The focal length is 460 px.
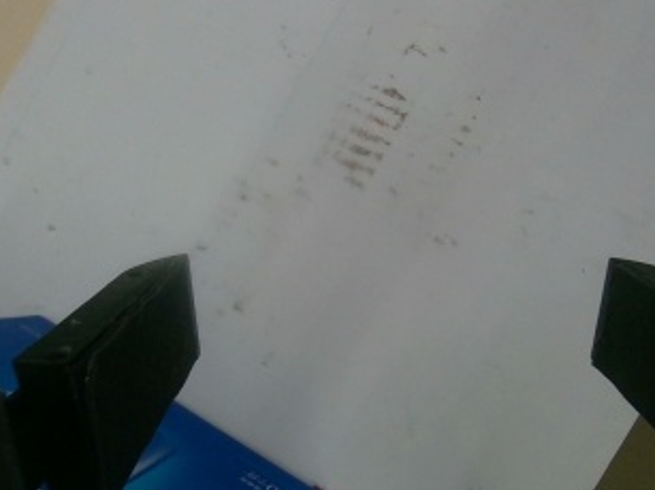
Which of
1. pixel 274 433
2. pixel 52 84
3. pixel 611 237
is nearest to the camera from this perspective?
pixel 611 237

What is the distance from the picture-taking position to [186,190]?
33.7 centimetres

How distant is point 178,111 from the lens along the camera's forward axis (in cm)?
34.1

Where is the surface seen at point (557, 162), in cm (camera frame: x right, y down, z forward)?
(15.2, -5.4, 29.7)

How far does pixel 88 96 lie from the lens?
35.3 centimetres

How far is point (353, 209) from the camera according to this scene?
317 mm

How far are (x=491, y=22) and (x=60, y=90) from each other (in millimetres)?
318

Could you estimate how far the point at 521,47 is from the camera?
0.304 m

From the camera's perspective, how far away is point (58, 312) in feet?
1.145

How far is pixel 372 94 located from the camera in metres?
0.319

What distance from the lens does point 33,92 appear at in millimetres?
361

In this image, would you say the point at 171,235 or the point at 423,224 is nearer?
the point at 423,224

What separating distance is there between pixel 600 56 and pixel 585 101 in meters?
0.031

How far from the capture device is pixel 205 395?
32.8 centimetres

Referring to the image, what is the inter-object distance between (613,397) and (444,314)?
11.8 centimetres

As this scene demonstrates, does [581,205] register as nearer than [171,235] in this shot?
Yes

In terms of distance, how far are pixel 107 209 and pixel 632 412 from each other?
1.260ft

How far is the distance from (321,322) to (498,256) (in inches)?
4.98

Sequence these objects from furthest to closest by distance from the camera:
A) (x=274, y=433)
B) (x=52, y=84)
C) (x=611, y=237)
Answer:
(x=52, y=84)
(x=274, y=433)
(x=611, y=237)

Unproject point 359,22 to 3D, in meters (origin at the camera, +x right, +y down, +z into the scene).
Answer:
(0.023, -0.156, 0.322)

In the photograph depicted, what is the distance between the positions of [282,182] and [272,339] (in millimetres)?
110

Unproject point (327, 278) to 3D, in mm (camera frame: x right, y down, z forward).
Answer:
(0, 23, 318)
